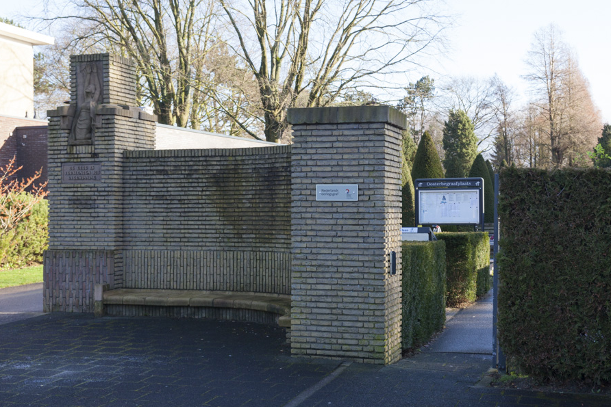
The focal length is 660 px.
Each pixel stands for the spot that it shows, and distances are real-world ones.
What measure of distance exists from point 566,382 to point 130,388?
4323mm

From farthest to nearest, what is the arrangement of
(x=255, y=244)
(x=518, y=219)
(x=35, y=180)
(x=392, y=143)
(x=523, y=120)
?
(x=523, y=120) → (x=35, y=180) → (x=255, y=244) → (x=392, y=143) → (x=518, y=219)

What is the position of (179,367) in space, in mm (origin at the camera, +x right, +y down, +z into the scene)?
(-1420, 1848, 7486)

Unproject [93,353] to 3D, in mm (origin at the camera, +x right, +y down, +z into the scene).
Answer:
(-2634, 1873, 8287)

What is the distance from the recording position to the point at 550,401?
6147 millimetres

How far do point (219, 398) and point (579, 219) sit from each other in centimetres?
382

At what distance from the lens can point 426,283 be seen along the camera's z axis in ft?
30.5

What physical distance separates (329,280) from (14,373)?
363cm

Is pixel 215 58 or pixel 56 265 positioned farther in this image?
pixel 215 58

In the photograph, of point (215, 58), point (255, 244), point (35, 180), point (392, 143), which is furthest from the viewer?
point (215, 58)

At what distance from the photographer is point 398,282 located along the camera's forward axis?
8.09m

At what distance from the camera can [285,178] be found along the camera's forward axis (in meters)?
10.5

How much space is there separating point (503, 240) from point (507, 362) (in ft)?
4.12

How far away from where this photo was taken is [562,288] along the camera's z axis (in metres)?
6.37

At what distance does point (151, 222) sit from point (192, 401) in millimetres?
5755

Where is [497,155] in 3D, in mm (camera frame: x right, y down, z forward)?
(15278, -3812, 52618)

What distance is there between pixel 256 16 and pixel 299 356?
24.4m

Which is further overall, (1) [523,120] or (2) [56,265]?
(1) [523,120]

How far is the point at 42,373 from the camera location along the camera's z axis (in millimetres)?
7324

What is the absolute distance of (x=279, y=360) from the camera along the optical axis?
308 inches

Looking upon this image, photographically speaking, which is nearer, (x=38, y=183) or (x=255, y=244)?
(x=255, y=244)

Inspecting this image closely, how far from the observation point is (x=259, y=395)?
20.8ft

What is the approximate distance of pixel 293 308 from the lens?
793 centimetres
